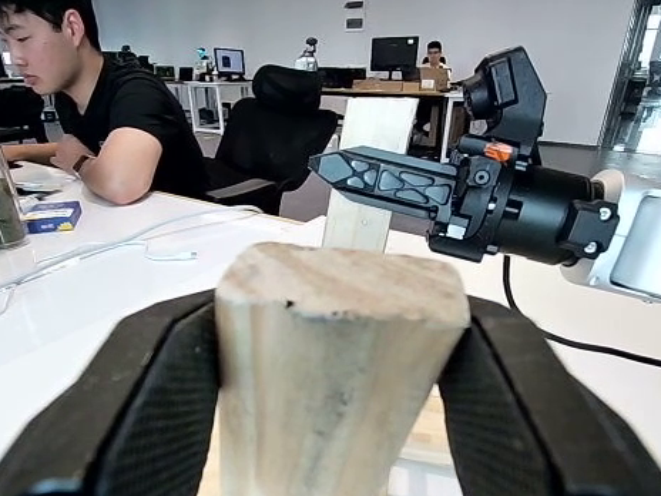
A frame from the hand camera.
Input: Depth-wise, which is further back, point 228,412 or point 3,479?
Output: point 228,412
Input: Of point 586,220 and point 294,312, which lies nearer to the camera?
Output: point 294,312
Input: I want the one farther from the camera, point 299,278 or point 500,73.
Output: point 500,73
Input: how far away is point 306,418 from the camera in this shot
Output: 0.081 meters
